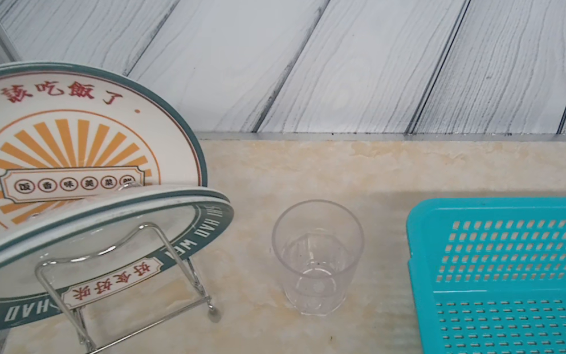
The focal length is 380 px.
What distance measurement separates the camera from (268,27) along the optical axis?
49.4cm

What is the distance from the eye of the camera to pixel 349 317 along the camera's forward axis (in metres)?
0.372

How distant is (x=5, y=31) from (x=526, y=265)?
0.627m

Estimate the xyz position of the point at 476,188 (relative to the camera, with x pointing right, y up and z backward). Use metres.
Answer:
(0.253, -0.015, -0.481)

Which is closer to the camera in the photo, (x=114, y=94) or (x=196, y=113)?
(x=114, y=94)

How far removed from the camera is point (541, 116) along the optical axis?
54.9 cm

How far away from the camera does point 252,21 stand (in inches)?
19.38

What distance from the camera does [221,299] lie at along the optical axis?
0.393 meters

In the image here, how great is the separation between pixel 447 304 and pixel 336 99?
29.5 centimetres

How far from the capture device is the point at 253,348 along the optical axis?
35.7 centimetres

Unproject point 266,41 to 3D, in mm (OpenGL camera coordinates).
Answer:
(-15, 145, -505)

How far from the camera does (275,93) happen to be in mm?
545

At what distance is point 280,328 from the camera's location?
1.209ft

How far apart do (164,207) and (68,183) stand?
0.137 metres

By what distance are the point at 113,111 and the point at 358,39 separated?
30.7cm

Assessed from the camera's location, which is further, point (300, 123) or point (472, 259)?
point (300, 123)

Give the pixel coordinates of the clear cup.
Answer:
(316, 255)

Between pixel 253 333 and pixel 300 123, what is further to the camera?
pixel 300 123
